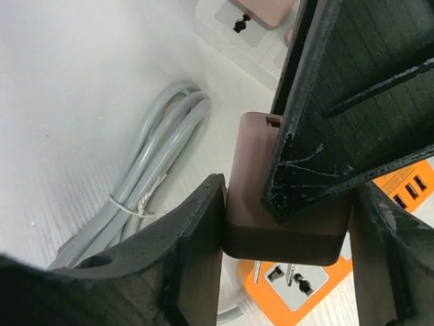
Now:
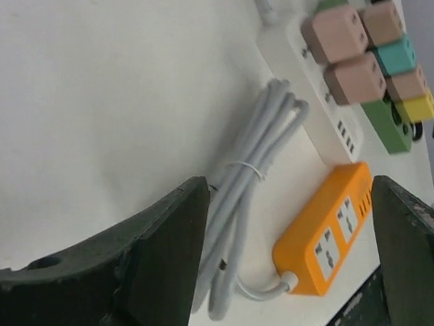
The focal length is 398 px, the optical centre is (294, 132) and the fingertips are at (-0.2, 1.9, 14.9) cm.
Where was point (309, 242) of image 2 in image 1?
[254, 267]
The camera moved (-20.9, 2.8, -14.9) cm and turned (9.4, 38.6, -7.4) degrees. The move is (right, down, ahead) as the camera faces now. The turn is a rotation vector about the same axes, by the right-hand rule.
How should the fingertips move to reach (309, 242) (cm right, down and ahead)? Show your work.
In image 1: (254, 267)
Lens distortion: small
Without the rotation = (254, 267) rotated by (-9.4, -38.6, 7.4) degrees = (-158, 394)
Shift in x = -158 − 309 = -467 px
Pixels from centre = -158 − 294 = -452 px
Depth = (focal length × move right − pixels from centre × move ahead) ÷ shift = (398 × (-20.9) − (-452) × (-14.9)) ÷ (-467) = (-8318.2 − 6734.8) ÷ (-467) = -15053 ÷ (-467) = 32.2 cm
Right of the camera = (x − centre x) × depth ÷ focal length = (309 − 294) × 32.2 ÷ 398 = 1.2 cm
Down from the camera = (y − centre y) × depth ÷ focal length = (242 − 132) × 32.2 ÷ 398 = 8.9 cm
Offset = (right, down, depth) − fingertips = (1.2, 8.9, 32.2) − (-0.2, 1.9, 14.9) = (1.4, 7.0, 17.3) cm
Between the fingers? no
